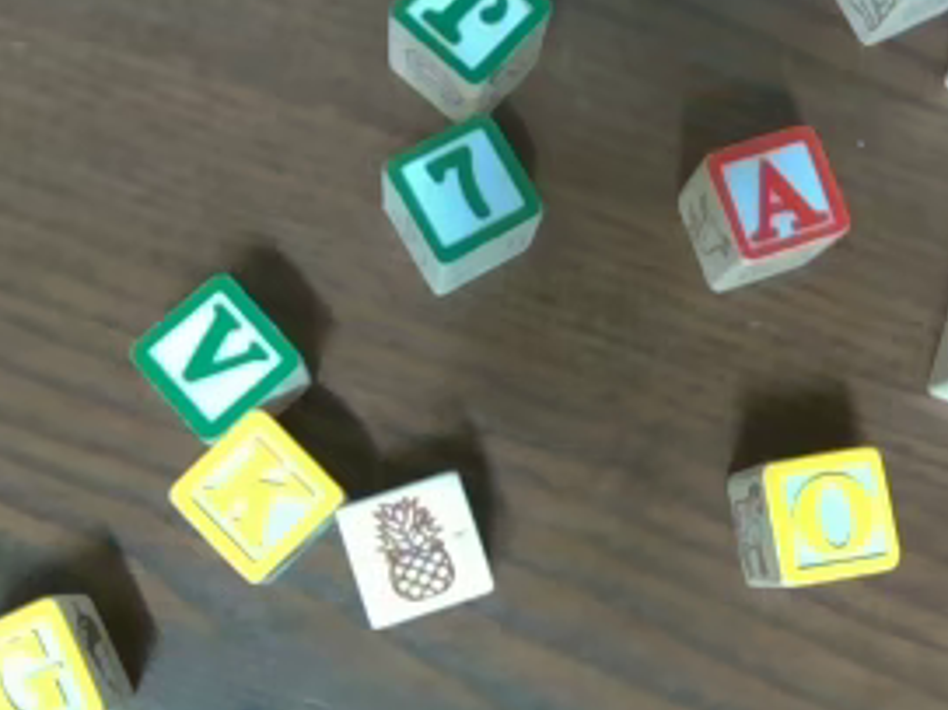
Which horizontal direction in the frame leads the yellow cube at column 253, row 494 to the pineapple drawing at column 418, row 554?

right

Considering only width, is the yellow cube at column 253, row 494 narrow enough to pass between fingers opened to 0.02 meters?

nope

